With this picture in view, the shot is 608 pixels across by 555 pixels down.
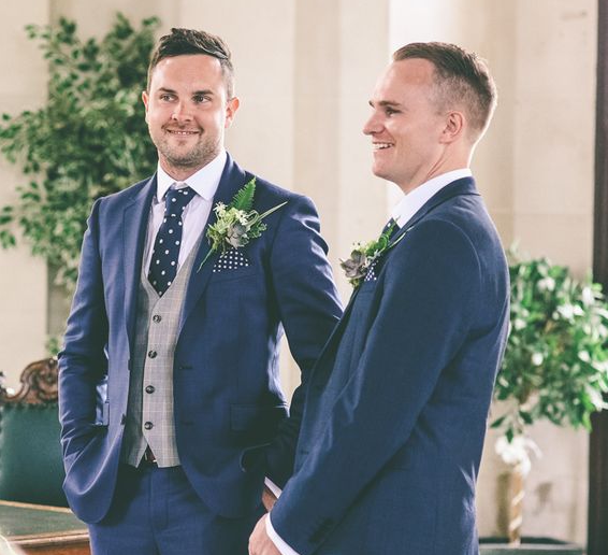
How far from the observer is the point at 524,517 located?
874cm

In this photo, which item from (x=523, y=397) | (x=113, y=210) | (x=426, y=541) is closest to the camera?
(x=426, y=541)

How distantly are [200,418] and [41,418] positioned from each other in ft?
7.25

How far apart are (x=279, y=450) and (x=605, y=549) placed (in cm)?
422

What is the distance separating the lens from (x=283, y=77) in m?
8.42

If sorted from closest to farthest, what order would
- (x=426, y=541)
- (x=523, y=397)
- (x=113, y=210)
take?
(x=426, y=541)
(x=113, y=210)
(x=523, y=397)

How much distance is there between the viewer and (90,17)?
9.20 meters

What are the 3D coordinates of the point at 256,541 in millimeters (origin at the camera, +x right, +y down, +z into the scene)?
(-82, 450, 3994)

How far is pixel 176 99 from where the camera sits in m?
4.76

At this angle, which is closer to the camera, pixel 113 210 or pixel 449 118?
pixel 449 118

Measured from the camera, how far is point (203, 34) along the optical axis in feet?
16.0

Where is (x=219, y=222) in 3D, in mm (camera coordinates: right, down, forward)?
(-168, -111, 4674)

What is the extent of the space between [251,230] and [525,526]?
4.29 metres

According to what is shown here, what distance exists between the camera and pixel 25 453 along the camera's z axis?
6.71 metres

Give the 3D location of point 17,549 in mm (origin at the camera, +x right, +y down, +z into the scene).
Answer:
(-624, 592, 5096)

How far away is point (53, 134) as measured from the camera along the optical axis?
28.4 feet

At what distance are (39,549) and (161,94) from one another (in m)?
1.18

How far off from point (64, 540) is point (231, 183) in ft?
3.35

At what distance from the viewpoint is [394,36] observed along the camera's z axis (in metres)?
8.28

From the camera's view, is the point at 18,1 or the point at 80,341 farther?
the point at 18,1

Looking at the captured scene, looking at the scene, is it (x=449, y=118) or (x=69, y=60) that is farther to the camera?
(x=69, y=60)

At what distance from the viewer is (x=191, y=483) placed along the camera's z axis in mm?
4528

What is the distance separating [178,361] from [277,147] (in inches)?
153
